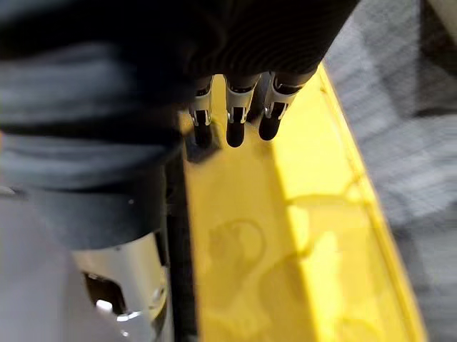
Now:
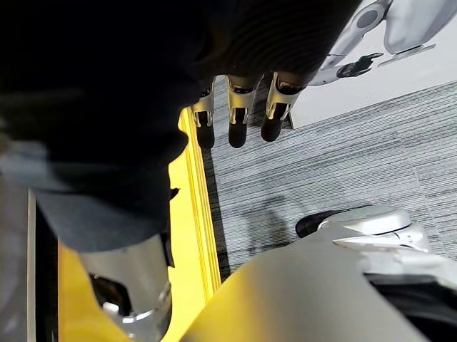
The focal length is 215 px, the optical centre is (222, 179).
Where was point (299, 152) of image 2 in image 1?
out of view
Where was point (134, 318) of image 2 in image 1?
on the gripper
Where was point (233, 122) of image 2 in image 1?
on the gripper
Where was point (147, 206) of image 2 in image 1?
on the gripper
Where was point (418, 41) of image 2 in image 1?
out of view
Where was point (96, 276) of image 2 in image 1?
on the gripper
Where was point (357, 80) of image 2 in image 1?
out of view
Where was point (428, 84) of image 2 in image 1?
out of view
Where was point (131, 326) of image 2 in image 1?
on the gripper
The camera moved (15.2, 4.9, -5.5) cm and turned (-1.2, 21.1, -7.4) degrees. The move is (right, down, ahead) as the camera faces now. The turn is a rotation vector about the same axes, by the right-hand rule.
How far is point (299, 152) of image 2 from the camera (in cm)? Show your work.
In image 1: out of view, so can't triangulate
Estimated depth ≈ 60.3 cm
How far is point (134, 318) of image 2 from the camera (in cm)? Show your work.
In image 1: it moves with the camera, so can't triangulate
Estimated depth ≈ 8.9 cm
